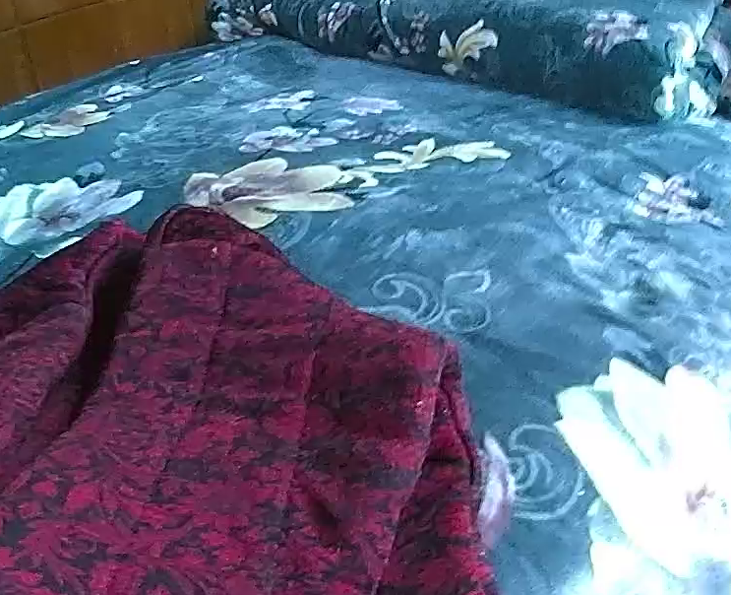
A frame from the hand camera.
1. The garment seen at column 172, row 533 or the surface at column 254, row 63: which one is farther away from the camera?
the surface at column 254, row 63
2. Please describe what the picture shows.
The picture shows a dark red and black patterned garment lying on a blue-green floral bed cover, with a matching rolled or bolster-like form at the back and a brown surface in the upper left corner.
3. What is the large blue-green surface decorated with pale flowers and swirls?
It appears to be a bed covered with a floral blanket.
4. Using depth, how far is the surface at column 651, row 257 from the garment seen at column 172, row 533? Round it.
approx. 17 inches
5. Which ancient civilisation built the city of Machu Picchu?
Machu Picchu was built by the Inca civilisation.
6. How far away does the bed seen at column 633, row 303 sit from the point where this was shot? Round it.
approx. 16 inches
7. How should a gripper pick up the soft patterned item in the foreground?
It should pinch a raised fold or edge of the fabric gently and lift slowly, so as not to catch the cover beneath.
8. I need the actual distance from the surface at column 511, row 491 to the bed seen at column 633, row 303, not the on-screen one. Round it.
approx. 8 inches
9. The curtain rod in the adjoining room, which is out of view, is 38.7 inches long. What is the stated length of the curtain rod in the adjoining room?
38.7 inches
